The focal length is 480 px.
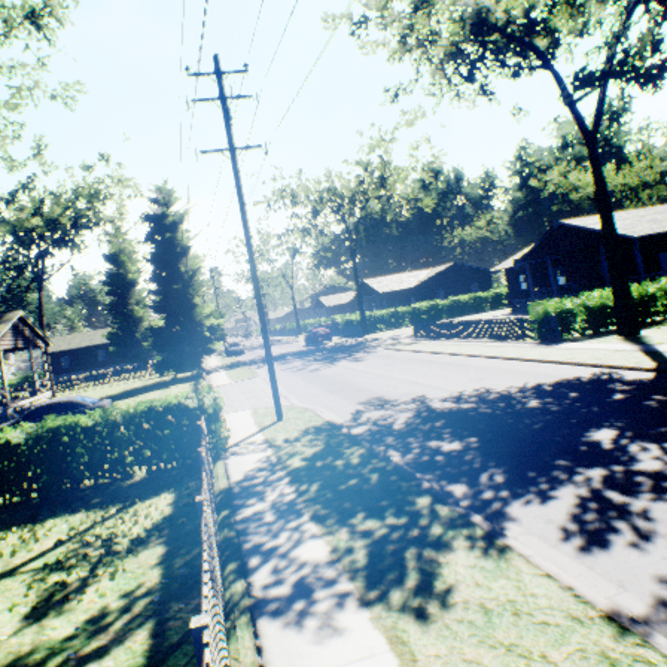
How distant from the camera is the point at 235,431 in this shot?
1466 centimetres

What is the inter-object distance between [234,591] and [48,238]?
153 ft

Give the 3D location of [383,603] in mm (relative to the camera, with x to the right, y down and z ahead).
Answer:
(479, 2830, 5258)

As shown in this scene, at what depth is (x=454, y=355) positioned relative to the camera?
24702 mm

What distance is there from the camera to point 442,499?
302 inches

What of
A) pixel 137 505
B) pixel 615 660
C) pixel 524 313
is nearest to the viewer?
pixel 615 660

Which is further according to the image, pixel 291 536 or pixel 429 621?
pixel 291 536

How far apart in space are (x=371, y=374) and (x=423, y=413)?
8.97 meters

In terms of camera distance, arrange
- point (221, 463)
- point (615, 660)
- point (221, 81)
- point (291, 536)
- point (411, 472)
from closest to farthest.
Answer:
point (615, 660)
point (291, 536)
point (411, 472)
point (221, 463)
point (221, 81)

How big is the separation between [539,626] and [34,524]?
9235 millimetres

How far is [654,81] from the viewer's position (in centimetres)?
1857

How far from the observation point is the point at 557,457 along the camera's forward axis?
902 centimetres

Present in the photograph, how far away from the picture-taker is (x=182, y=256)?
37.6m

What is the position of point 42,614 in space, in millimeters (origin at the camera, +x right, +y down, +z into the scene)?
(-3819, 3662, 5980)

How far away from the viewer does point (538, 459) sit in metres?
9.09

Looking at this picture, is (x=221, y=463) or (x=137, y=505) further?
(x=221, y=463)

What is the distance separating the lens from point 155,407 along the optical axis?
37.3 ft

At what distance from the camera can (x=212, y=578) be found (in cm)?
436

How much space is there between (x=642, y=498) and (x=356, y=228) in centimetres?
4755

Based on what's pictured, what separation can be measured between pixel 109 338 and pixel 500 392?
5716cm

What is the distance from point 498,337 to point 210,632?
2591cm

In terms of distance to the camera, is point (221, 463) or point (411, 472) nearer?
point (411, 472)

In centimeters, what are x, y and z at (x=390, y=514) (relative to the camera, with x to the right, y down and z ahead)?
(79, 267, 737)
